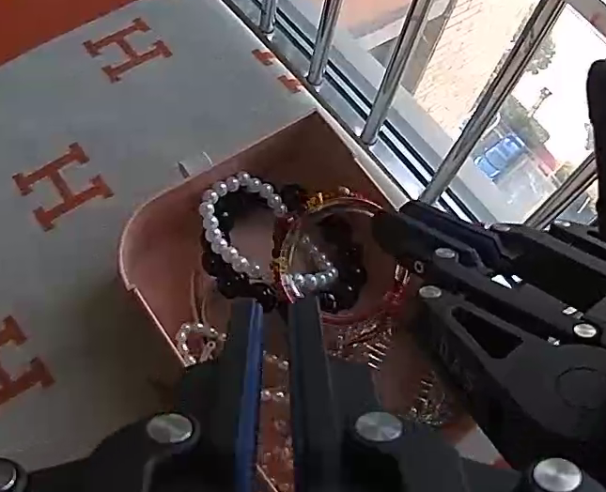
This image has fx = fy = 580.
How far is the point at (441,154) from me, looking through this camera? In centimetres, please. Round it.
Somewhere near 76 centimetres.
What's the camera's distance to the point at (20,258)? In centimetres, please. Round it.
Close to 29 centimetres.
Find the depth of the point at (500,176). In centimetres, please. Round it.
The camera is 63 centimetres from the point at (500,176).
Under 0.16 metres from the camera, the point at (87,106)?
No.
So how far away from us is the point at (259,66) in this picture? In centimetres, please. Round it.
37 centimetres from the camera.
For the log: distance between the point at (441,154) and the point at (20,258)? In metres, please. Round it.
Around 0.59 metres, point to point.
